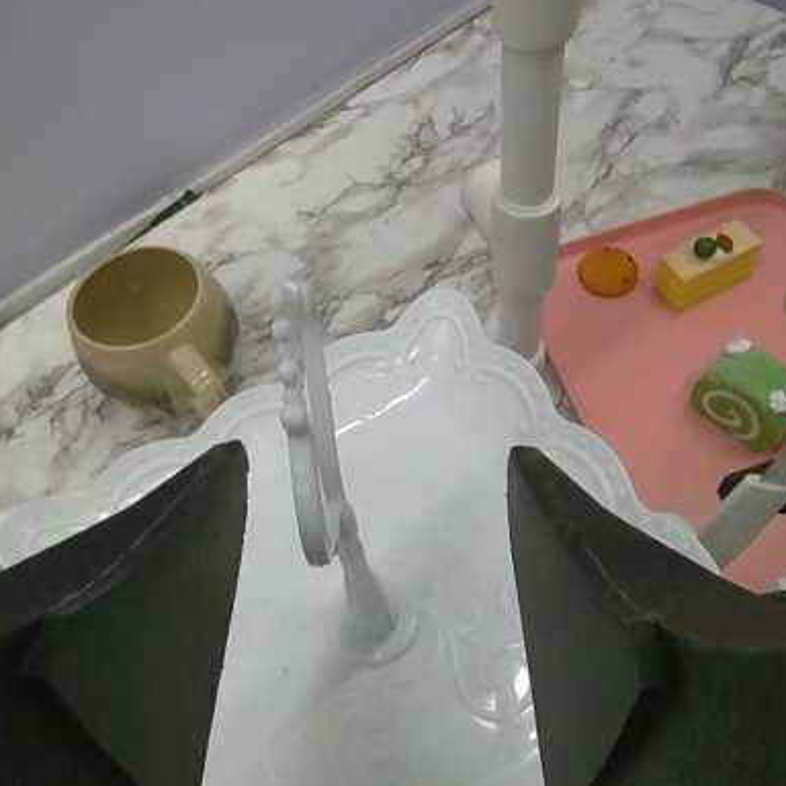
[request] Determine where the yellow cake slice lies with respect to the gripper's fingertips, reporting x, y, z in cm with camera axes x right, y down, z forward.
[reply] (21.0, -8.7, 37.7)
